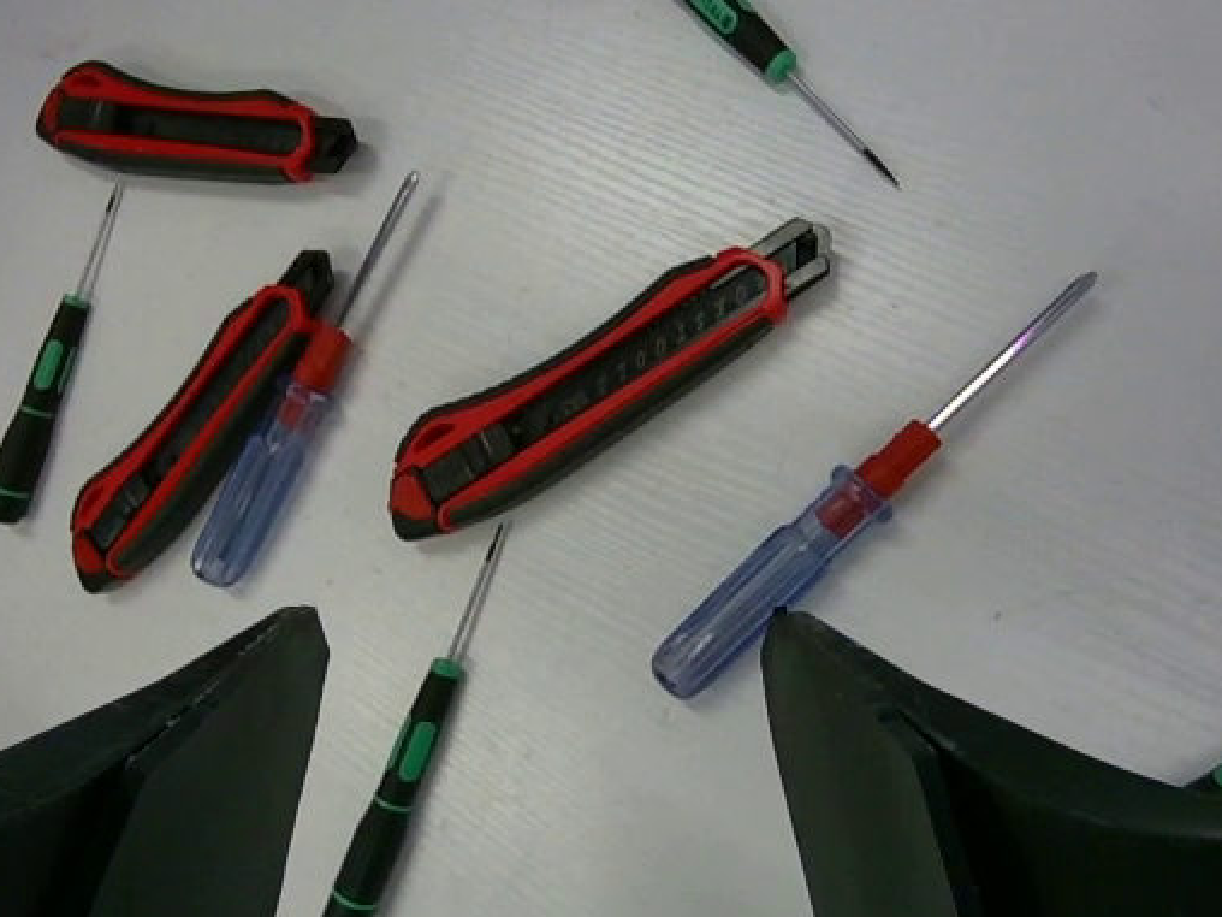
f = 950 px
**Question:** From the camera's view, which side of the small green screwdriver seen at 37,393 should I push, right or left, to slide it toward the green-and-black screwdriver seen at 407,778?
**Answer:** left

**Question:** If someone behind the camera can't find the small green screwdriver seen at 37,393, should I say check to the left or right of the green-and-black screwdriver seen at 407,778?
**Answer:** left

**Question:** Suppose the gripper picks items starting from the bottom of the frame and working up. Which of the green-and-black screwdriver seen at 407,778 or the small green screwdriver seen at 37,393 does it pick second?
**Answer:** the small green screwdriver

